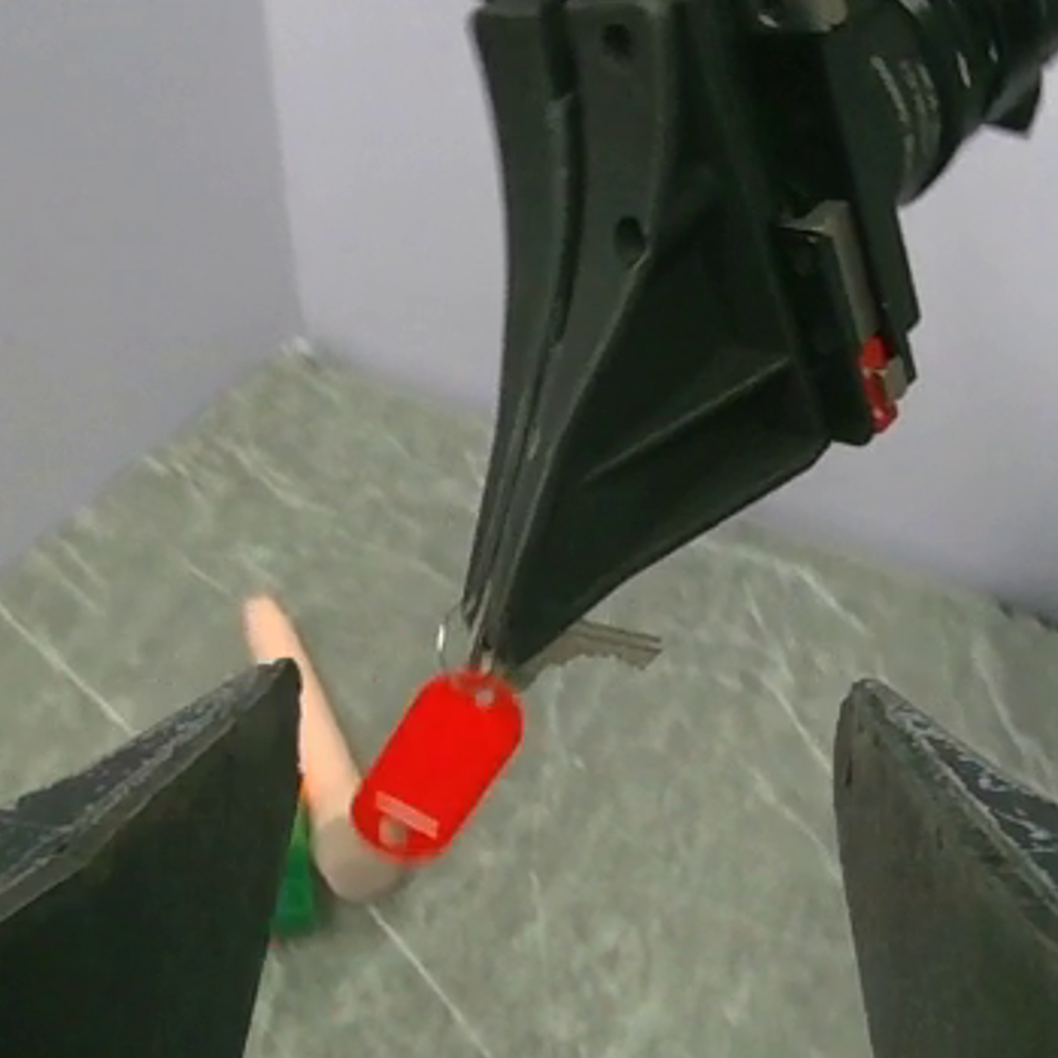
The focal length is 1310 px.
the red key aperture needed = 2.1 centimeters.
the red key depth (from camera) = 25.3 centimeters.
